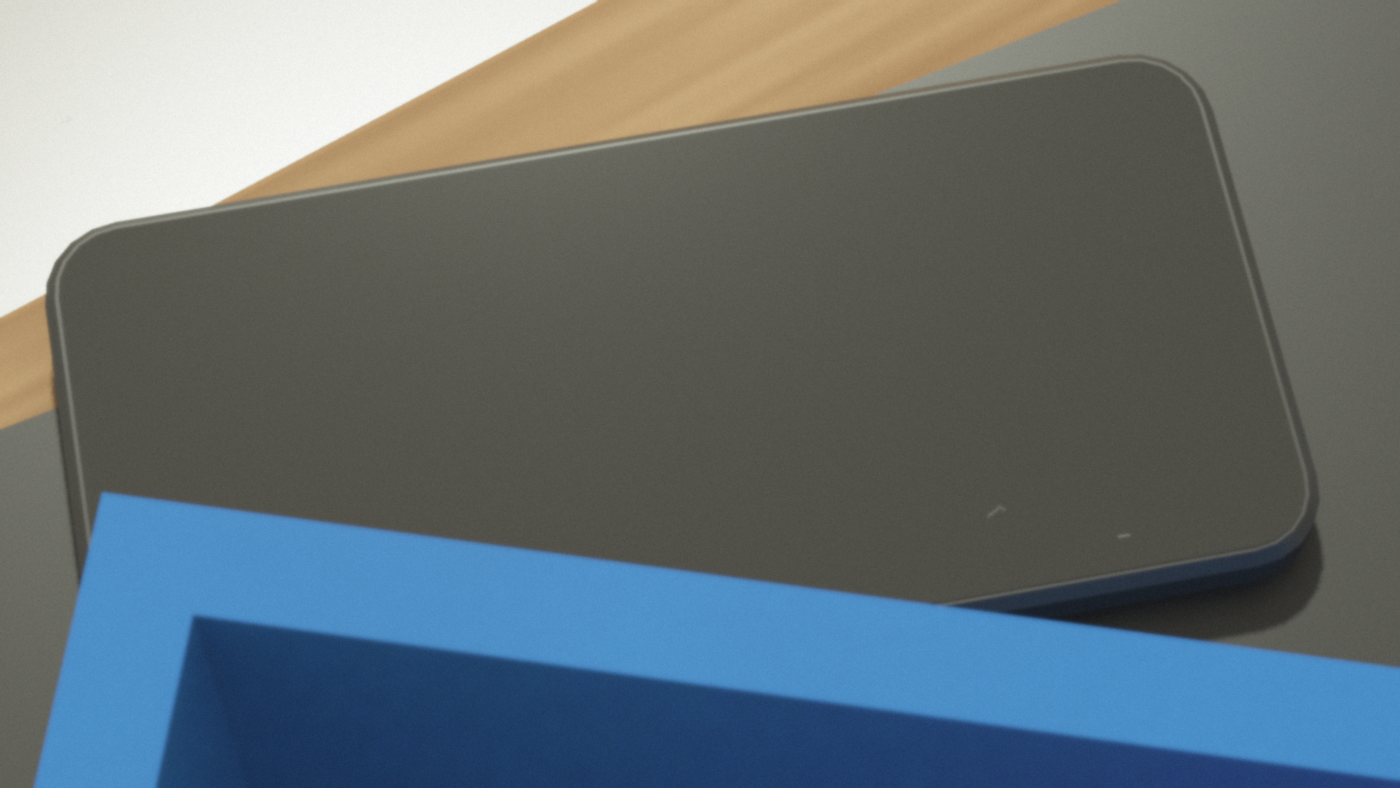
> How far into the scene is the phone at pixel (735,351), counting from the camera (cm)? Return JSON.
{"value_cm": 47.4}
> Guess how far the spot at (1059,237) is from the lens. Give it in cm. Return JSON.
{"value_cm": 48.1}
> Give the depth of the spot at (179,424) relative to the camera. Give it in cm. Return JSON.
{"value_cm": 46.9}
